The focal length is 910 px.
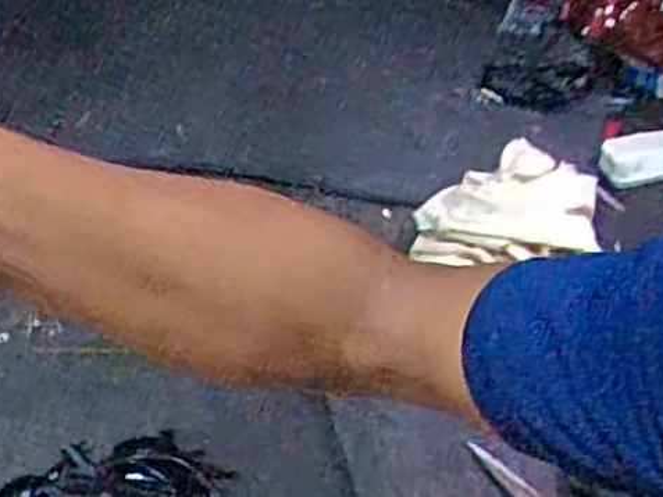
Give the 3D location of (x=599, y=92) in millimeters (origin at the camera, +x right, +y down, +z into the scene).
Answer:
(400, -233, 1378)

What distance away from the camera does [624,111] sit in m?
1.40

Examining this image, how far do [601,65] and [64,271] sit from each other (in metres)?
1.18

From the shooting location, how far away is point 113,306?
0.37 m

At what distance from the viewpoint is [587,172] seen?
1209 millimetres

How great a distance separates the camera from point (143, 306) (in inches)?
14.60

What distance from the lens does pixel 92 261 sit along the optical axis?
35.5 centimetres

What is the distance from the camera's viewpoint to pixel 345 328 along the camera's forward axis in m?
0.40

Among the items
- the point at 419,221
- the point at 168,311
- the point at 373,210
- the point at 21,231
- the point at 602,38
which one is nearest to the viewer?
the point at 21,231

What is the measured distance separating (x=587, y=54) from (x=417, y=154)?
0.961 feet

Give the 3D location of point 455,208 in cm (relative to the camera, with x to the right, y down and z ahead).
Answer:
(15.1, -4.8, 112.2)

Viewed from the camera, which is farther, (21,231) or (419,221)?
(419,221)

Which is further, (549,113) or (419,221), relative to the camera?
(549,113)

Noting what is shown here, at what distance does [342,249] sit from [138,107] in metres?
1.04

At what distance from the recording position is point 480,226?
3.661 ft

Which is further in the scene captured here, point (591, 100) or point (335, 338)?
point (591, 100)

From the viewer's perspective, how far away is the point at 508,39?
1.52 meters

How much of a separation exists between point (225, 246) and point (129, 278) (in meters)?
0.04

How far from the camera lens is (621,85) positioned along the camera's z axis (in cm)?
137.6

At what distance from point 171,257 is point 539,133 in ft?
3.62

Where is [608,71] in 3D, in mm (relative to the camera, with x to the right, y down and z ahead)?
(411, -264, 1373)

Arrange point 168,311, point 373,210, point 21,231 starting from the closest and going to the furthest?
1. point 21,231
2. point 168,311
3. point 373,210

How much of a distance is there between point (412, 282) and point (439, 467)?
1.691ft
